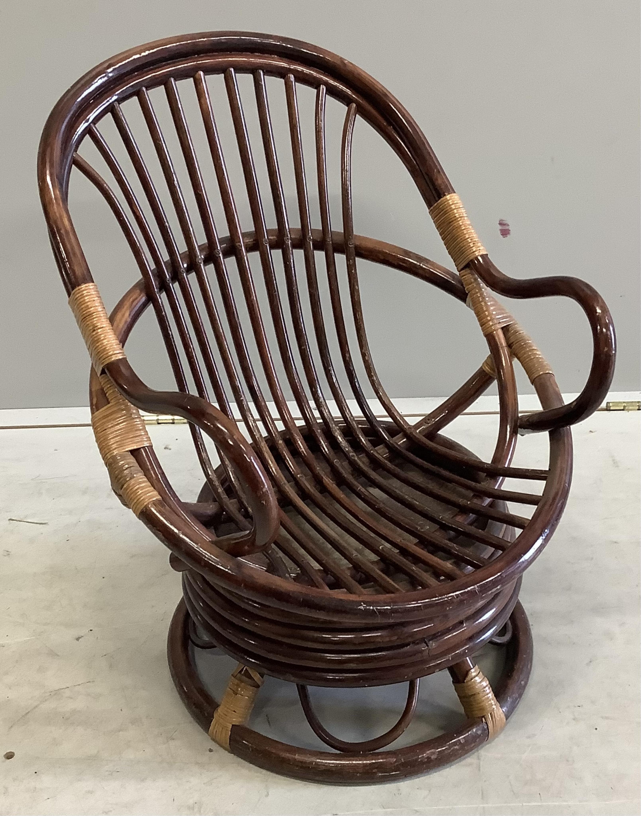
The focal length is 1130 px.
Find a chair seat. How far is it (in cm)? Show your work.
Location: (375, 521)
Edges: (204, 521), (507, 521)
Span in the image = 507 − 204 = 303 px
True span ≈ 40.8 cm
Depth = focal length × true span / span in the image = 1130 × 40.8 / 303 = 152.2 cm
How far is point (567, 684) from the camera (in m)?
1.716
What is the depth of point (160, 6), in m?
1.928
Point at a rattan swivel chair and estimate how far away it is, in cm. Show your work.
Location: (335, 472)
Edges: (175, 37), (438, 763)
Span in the image = √((438 − 175)² + (763 − 37)²) = 772 px
True span ≈ 108.1 cm
Depth = focal length × true span / span in the image = 1130 × 108.1 / 772 = 158.2 cm
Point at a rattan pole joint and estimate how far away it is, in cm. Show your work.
Location: (95, 326)
Edges: (80, 285), (108, 362)
Span in the image = √((108 − 80)² + (362 − 285)²) = 82 px
True span ≈ 10.3 cm
Depth = focal length × true span / span in the image = 1130 × 10.3 / 82 = 141.9 cm
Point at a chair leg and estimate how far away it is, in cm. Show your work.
Location: (235, 703)
Edges: (218, 743), (252, 668)
Span in the image = √((252 − 218)² + (743 − 668)²) = 82 px
True span ≈ 11.5 cm
Depth = focal length × true span / span in the image = 1130 × 11.5 / 82 = 158.5 cm
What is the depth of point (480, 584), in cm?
137.1
